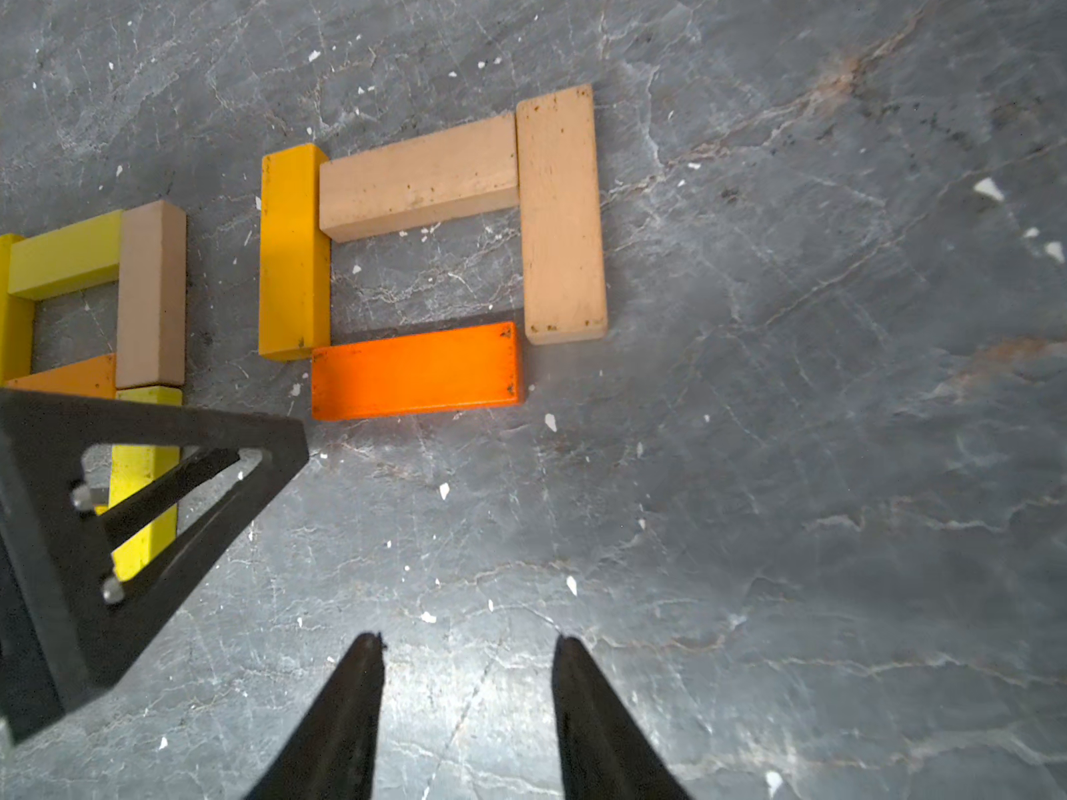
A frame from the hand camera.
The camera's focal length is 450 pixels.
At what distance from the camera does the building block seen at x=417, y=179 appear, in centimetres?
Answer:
18.8 centimetres
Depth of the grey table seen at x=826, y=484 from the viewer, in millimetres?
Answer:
147 millimetres
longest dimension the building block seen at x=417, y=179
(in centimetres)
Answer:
8.9 centimetres
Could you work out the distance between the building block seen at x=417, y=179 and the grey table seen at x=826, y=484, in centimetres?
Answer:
18.4 centimetres
